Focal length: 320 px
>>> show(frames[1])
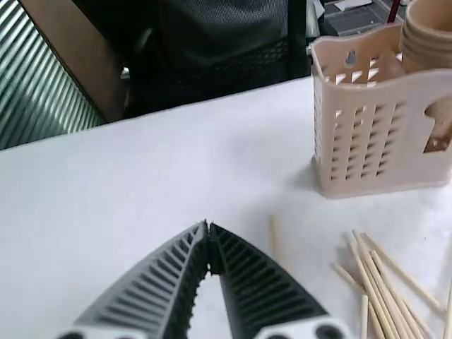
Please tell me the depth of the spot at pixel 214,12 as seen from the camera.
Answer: 63.4 cm.
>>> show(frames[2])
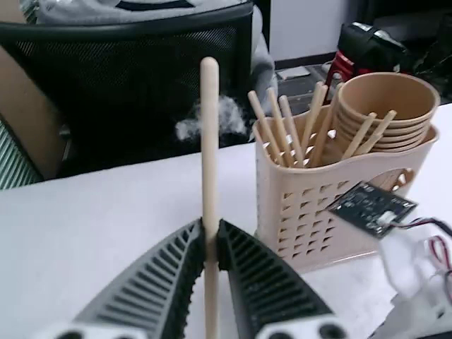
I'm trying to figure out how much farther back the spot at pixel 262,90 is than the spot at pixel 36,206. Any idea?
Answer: 24.0 cm.
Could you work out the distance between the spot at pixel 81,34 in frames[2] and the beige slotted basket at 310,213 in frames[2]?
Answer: 44.2 cm.
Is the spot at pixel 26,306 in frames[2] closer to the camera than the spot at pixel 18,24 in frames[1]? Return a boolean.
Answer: True
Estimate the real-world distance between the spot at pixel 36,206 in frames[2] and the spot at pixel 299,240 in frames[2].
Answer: 35.7 cm.
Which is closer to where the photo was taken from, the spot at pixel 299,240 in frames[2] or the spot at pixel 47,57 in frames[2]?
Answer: The spot at pixel 299,240 in frames[2].
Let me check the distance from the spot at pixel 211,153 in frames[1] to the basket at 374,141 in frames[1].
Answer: 20.1 cm.
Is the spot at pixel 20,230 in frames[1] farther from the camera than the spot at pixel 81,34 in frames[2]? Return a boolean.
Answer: False
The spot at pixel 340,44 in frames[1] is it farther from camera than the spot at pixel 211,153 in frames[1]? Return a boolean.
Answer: False
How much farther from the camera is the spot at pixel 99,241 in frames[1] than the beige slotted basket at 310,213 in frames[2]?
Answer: 9.8 cm.
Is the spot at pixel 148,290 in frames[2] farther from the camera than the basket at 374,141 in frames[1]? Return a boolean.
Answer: False
